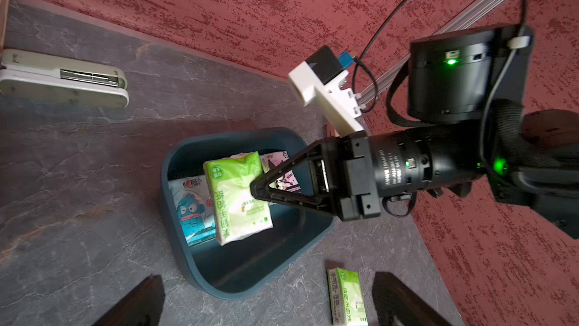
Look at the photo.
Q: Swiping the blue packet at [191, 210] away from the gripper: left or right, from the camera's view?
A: left
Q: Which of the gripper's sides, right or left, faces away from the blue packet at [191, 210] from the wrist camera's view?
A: right
